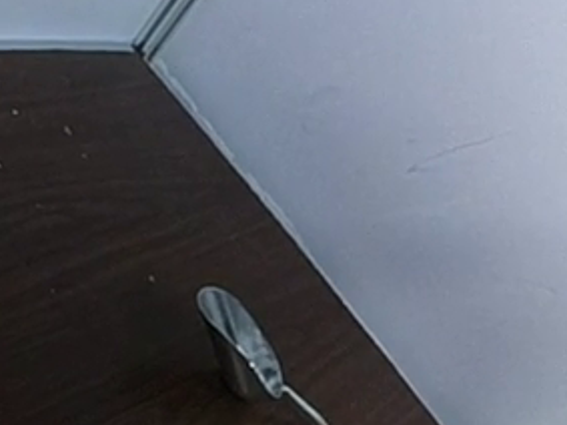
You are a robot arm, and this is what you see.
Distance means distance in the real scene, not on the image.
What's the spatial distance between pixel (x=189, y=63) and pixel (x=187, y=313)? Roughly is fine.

about 433 mm

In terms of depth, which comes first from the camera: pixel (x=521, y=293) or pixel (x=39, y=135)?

pixel (x=39, y=135)

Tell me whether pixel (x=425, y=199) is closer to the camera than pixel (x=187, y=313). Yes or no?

no

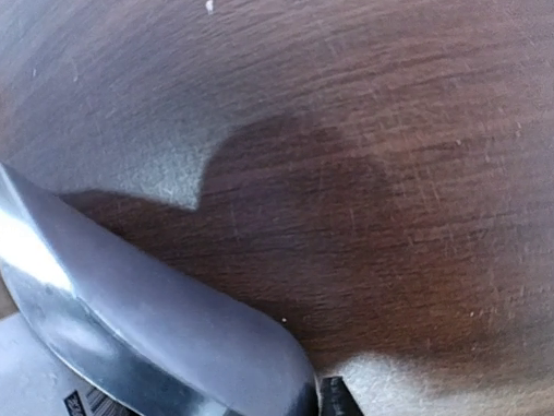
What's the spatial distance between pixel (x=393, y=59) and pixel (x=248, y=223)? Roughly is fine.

about 65 mm

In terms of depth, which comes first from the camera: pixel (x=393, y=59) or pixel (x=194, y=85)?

pixel (x=393, y=59)

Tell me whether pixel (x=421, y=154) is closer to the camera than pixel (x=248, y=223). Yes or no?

yes

